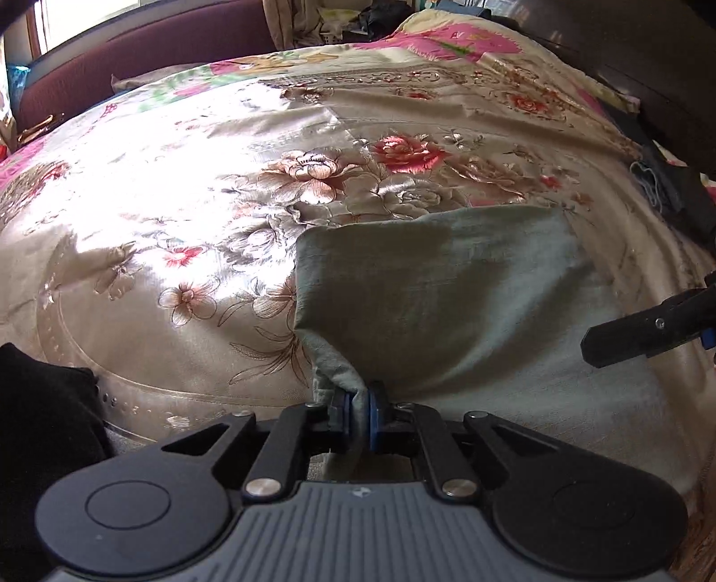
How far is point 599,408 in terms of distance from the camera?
0.428 feet

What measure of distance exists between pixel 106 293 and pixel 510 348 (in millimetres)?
272

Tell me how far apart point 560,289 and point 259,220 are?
22.9cm

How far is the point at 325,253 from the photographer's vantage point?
0.529 feet

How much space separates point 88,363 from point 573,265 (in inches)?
12.66

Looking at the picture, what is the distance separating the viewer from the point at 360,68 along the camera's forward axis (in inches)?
24.73

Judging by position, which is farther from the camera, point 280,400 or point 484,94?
point 484,94

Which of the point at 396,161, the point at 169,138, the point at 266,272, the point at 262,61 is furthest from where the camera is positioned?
the point at 262,61

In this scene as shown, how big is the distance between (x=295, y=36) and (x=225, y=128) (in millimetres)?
1770

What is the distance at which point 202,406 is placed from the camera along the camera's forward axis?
0.527ft

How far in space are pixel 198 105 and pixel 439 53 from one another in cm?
65.4

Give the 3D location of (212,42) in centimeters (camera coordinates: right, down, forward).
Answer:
(-83.0, -150.5, 126.3)

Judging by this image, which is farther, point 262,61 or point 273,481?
point 262,61

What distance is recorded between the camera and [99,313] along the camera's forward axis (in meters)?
0.189

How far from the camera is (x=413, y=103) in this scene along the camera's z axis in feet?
1.539

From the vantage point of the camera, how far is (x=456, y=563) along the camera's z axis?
39 millimetres

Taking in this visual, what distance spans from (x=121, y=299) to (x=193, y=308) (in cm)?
6.8

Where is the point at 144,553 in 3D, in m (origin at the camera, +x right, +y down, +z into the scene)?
(-0.035, 0.039, 0.034)

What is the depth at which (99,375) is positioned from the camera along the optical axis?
6.52 inches

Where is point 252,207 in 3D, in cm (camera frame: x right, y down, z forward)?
(-9.7, -9.4, 27.6)

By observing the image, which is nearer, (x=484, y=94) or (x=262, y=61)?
(x=484, y=94)

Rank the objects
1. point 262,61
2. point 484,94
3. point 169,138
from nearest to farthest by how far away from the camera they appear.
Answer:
point 169,138 < point 484,94 < point 262,61

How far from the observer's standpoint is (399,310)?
159 millimetres
